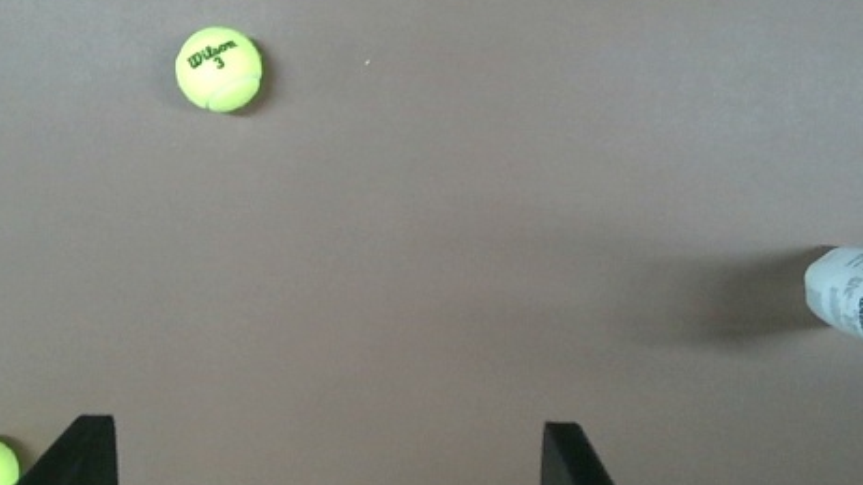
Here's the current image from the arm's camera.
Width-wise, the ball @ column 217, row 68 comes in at 68 millimetres.
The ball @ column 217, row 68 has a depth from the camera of 569 millimetres.
